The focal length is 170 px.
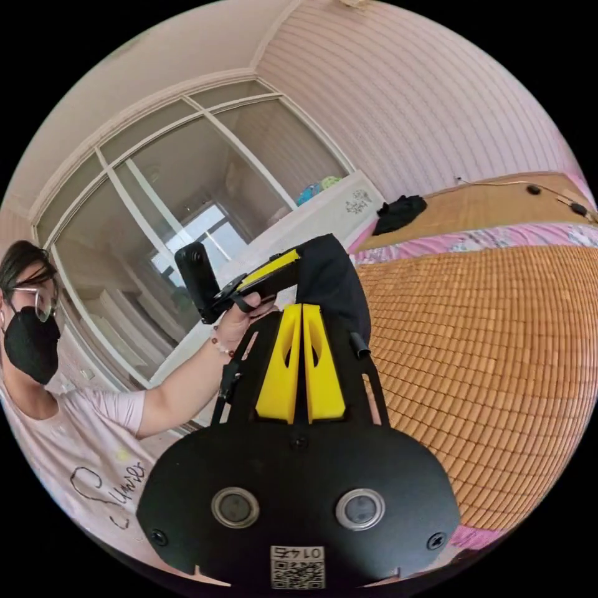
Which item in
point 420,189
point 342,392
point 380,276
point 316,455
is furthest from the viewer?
point 420,189

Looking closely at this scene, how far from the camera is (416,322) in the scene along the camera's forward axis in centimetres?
48.4

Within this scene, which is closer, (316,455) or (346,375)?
(316,455)

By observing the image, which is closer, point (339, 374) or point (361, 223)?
point (339, 374)

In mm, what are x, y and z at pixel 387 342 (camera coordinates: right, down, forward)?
(276, 114, 510)

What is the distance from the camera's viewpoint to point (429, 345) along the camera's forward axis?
398mm

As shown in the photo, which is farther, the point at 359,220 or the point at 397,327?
the point at 359,220

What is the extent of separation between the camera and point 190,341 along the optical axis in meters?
0.961

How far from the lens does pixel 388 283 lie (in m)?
0.735

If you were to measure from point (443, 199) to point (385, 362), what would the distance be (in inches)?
54.16

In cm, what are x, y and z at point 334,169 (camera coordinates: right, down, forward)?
(35.1, -143.3, 149.9)

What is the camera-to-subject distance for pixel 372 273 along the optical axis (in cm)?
88.9

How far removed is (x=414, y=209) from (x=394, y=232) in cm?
30.5

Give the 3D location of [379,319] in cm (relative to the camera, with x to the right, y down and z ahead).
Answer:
(29.2, 4.7, 61.1)

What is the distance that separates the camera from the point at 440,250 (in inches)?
25.13

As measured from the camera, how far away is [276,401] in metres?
0.062

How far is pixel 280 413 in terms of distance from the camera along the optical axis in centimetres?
5.8

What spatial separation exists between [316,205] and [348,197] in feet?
1.163

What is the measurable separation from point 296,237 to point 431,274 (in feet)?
2.847

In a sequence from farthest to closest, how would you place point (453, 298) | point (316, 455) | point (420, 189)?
point (420, 189), point (453, 298), point (316, 455)

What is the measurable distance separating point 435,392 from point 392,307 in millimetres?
368

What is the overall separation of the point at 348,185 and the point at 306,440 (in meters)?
1.740

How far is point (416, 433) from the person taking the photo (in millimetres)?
264
